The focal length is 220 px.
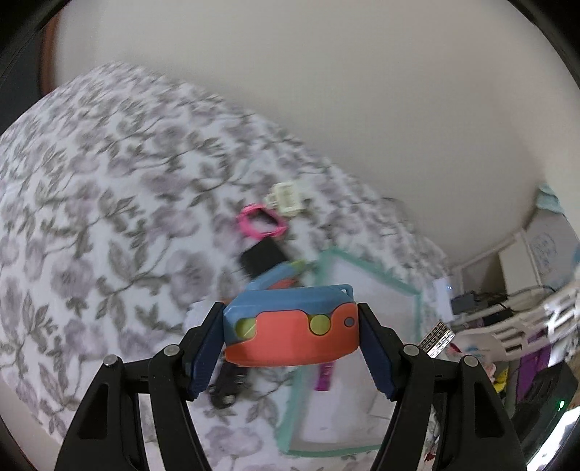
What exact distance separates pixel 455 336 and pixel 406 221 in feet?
1.120

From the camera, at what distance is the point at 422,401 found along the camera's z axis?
0.154 ft

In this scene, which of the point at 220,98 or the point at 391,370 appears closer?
the point at 391,370

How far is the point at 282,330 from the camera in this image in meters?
0.102

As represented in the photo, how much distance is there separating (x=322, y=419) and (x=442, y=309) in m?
0.403

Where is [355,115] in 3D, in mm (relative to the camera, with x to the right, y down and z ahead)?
(142, -288, 401)

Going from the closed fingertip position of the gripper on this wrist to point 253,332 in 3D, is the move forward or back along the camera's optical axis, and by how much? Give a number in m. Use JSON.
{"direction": "back", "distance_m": 0.028}

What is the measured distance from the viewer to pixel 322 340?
10.1 cm

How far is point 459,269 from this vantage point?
1.935 ft

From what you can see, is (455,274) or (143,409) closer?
(143,409)

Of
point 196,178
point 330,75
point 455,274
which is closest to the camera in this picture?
point 196,178

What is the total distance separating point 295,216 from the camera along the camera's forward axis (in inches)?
14.04

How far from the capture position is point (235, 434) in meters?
0.186

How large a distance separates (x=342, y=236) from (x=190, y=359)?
0.339 metres

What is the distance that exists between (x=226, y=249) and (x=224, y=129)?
0.251m

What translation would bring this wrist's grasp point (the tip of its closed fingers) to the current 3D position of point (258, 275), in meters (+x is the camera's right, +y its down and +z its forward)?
(-0.036, -0.003, 0.130)

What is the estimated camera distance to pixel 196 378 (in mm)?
67

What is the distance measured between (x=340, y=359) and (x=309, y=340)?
0.223 meters

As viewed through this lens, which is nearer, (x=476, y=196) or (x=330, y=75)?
(x=330, y=75)

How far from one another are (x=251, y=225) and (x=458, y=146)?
18.89 inches

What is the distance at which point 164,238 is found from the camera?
0.249 m

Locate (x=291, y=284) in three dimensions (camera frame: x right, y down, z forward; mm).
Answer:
(3, 49, 303)

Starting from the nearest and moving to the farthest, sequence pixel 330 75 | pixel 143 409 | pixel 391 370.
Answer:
pixel 391 370, pixel 143 409, pixel 330 75

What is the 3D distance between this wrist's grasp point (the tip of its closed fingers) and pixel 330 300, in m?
0.034

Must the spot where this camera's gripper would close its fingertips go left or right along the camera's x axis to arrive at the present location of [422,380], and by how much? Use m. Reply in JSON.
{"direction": "right", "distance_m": 0.045}

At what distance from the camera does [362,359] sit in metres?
0.298

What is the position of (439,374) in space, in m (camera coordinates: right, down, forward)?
(0.059, 0.049, 0.062)
